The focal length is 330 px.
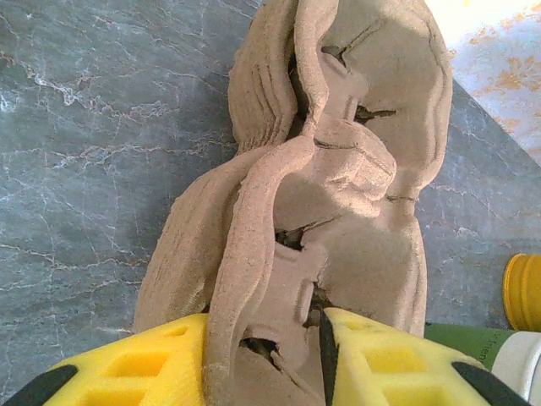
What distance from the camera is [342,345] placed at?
0.228ft

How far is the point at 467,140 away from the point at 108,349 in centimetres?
38.6

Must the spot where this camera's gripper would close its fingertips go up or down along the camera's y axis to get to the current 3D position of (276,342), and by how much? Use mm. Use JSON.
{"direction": "down", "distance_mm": 18}

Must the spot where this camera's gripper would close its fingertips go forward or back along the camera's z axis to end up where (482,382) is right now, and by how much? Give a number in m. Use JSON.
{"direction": "back", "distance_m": 0.038}

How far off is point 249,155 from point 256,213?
0.03 meters

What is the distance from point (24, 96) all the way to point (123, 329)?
12.0 centimetres

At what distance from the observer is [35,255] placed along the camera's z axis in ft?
0.49

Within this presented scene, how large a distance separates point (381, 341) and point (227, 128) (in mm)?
162

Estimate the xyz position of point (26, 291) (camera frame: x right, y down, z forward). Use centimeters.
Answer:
(-10.6, 3.9, 14.5)

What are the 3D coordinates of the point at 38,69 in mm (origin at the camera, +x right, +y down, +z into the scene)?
(-109, -64, 157)

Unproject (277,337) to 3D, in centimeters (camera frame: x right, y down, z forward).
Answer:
(0.4, 5.1, 12.8)

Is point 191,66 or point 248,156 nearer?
point 248,156

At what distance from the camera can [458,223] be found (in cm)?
32.2

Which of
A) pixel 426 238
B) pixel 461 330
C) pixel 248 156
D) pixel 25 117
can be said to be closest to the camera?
pixel 248 156

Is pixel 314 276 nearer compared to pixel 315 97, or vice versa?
pixel 315 97

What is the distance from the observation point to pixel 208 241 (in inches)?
3.77

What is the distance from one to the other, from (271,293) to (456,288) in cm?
25.0

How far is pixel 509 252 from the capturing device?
0.37 meters

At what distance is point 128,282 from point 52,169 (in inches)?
2.54

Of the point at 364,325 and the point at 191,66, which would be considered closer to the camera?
the point at 364,325

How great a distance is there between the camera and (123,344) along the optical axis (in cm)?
7.1

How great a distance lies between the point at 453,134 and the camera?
13.24 inches

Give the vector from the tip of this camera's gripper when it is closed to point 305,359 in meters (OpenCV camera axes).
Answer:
(0.014, 0.027, 0.038)

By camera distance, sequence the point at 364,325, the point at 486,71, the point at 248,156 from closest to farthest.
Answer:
the point at 364,325 < the point at 248,156 < the point at 486,71

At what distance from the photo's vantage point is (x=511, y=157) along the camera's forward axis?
39.8cm

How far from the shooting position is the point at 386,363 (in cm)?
7.1

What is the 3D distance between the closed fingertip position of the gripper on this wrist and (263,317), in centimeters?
3.8
